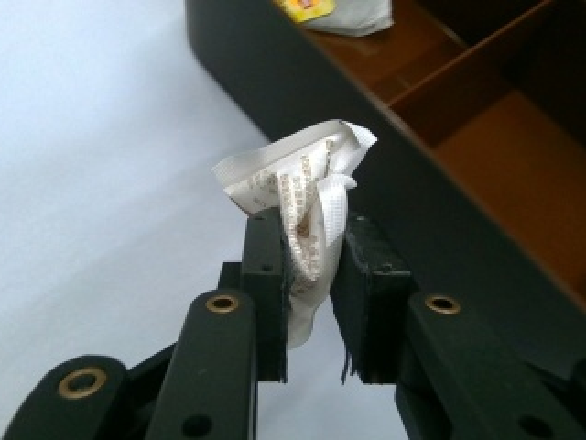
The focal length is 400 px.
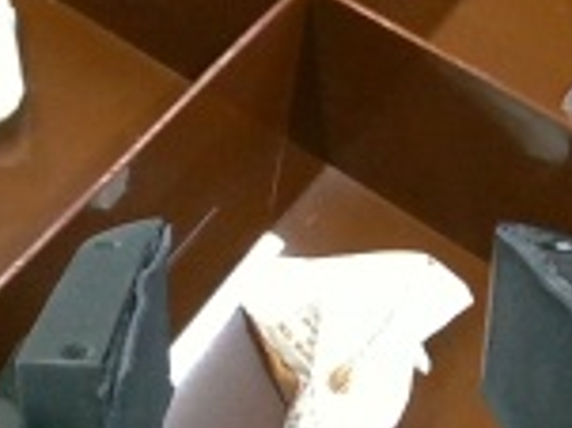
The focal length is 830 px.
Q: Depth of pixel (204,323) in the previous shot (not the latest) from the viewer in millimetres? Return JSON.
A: {"estimate_mm": 63}
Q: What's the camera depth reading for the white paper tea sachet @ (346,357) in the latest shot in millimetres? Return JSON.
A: {"estimate_mm": 143}
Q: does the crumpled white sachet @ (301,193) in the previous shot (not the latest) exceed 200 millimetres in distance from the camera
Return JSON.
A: {"estimate": false}
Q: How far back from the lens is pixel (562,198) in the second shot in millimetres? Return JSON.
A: {"estimate_mm": 157}
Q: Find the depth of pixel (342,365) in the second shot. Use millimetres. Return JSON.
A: {"estimate_mm": 142}
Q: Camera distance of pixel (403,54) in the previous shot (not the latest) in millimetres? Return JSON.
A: {"estimate_mm": 204}
